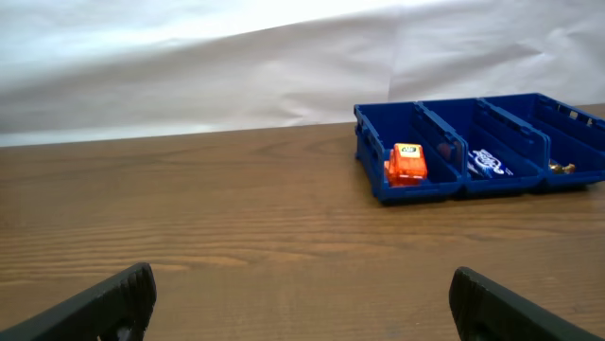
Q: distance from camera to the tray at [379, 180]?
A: 38.1 centimetres
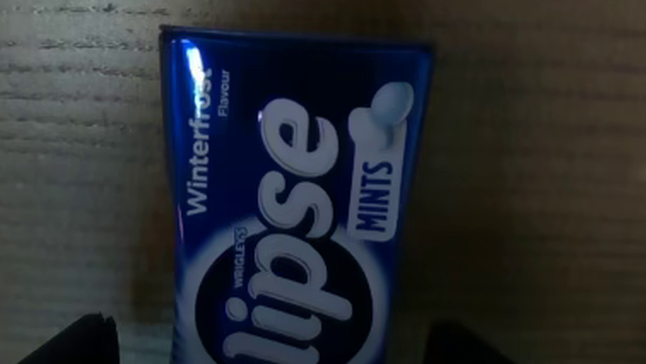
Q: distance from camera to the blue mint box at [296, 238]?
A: 8.2 centimetres
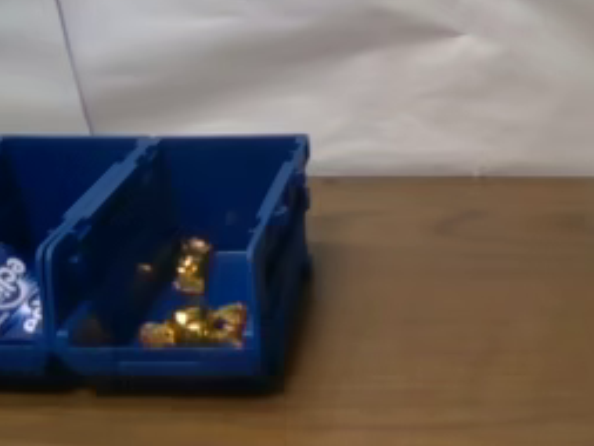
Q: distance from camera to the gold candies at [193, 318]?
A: 43.0 centimetres
